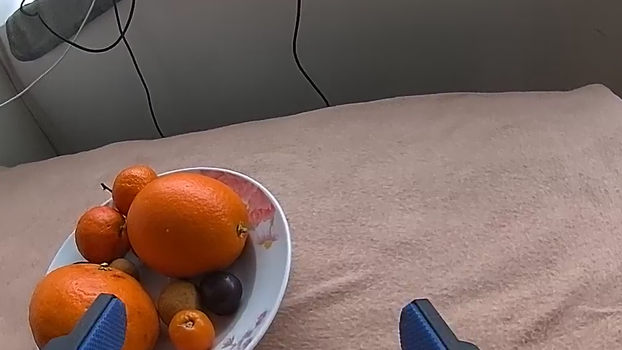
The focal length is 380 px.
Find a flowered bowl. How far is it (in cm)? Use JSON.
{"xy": [273, 240], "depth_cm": 21.5}
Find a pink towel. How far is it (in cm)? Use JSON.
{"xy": [475, 240], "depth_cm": 20.3}
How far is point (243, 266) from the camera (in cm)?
22.3
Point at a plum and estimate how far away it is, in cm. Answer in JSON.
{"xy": [222, 293], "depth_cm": 20.4}
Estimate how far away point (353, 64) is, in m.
0.44
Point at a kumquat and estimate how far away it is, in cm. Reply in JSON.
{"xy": [191, 334], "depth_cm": 18.1}
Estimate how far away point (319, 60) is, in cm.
44.1
